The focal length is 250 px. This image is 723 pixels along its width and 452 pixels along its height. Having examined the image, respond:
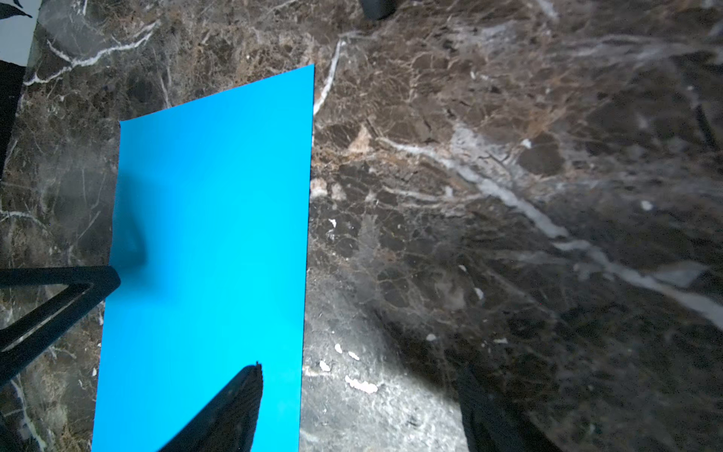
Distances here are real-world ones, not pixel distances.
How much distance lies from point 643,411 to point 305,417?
0.474 feet

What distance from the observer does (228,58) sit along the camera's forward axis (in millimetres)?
184

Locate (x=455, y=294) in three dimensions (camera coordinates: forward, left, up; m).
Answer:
(0.116, -0.045, -0.027)

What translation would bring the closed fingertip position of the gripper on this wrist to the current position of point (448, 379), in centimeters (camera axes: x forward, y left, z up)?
(2.0, -4.1, -1.2)

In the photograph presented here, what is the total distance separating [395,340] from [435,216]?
6.0cm

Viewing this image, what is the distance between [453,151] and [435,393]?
0.347ft

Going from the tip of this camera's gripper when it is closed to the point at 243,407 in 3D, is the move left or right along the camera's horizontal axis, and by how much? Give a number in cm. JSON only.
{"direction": "left", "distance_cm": 3.6}

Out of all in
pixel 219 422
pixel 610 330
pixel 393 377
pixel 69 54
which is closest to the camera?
pixel 219 422

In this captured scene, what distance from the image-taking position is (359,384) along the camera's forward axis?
0.130 meters

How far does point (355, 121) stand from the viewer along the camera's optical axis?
14.2 cm

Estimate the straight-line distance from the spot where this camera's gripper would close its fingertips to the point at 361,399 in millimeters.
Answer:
45

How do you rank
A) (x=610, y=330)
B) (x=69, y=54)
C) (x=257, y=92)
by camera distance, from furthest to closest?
(x=69, y=54)
(x=257, y=92)
(x=610, y=330)

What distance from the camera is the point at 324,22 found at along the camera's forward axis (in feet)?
0.507

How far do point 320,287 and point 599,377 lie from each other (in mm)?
124

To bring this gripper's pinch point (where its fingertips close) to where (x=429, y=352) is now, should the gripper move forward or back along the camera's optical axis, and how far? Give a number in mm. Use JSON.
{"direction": "forward", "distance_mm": 23}

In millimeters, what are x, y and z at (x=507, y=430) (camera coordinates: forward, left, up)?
(65, -39, -48)

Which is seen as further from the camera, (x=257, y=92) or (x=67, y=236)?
(x=67, y=236)

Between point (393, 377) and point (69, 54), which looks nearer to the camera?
point (393, 377)

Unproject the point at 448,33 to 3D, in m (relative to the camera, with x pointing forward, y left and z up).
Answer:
(0.126, -0.045, 0.092)

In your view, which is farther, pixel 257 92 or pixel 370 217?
pixel 257 92

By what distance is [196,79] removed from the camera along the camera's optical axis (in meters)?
0.196

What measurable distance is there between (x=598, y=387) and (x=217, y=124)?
24.7cm

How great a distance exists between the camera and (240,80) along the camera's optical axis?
0.585 feet

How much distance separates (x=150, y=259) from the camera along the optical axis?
201 millimetres

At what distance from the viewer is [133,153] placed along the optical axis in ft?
0.723

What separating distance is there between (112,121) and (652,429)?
40.1cm

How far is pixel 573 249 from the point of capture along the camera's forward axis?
10.1 centimetres
